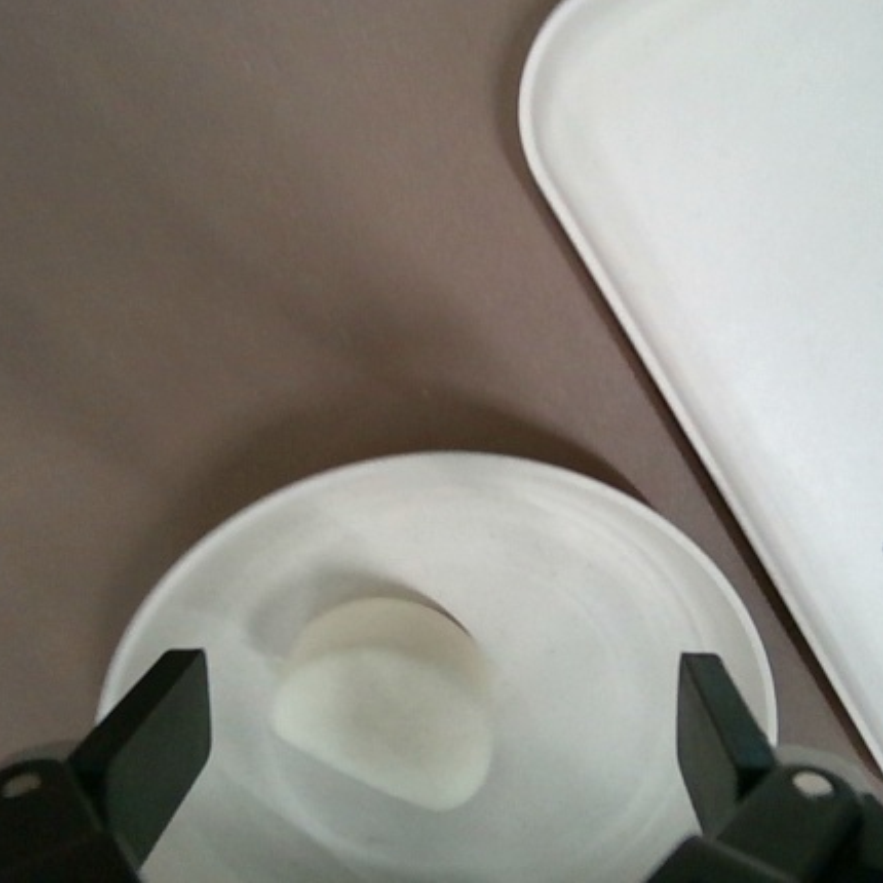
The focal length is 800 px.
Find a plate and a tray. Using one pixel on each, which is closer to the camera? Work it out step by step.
Plate: pixel (580, 594), depth ≈ 23.7 cm
Tray: pixel (836, 128), depth ≈ 20.9 cm
Comparison: 20.9 < 23.7
Closer to the camera: tray
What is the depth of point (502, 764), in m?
0.253
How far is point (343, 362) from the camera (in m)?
0.219
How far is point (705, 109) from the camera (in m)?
0.205
